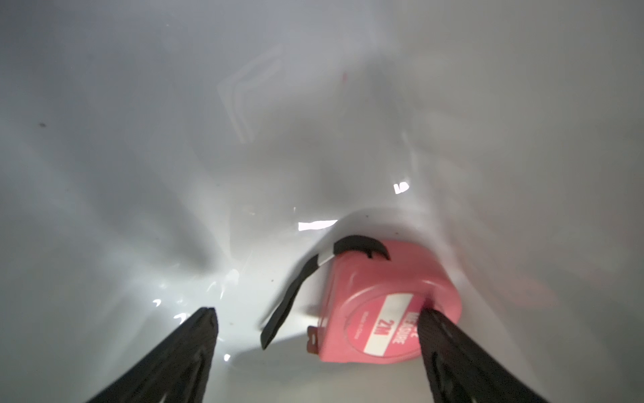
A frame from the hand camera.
Find the depth of the pink tape measure. In centimetres, please. A rough figure will do. Just the number.

9

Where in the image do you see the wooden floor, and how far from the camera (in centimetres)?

no wooden floor in this image

Please tell me the depth of pixel (x=201, y=332) as seen from the camera. In centimetres, please. A rough figure will do. Just the number.

9

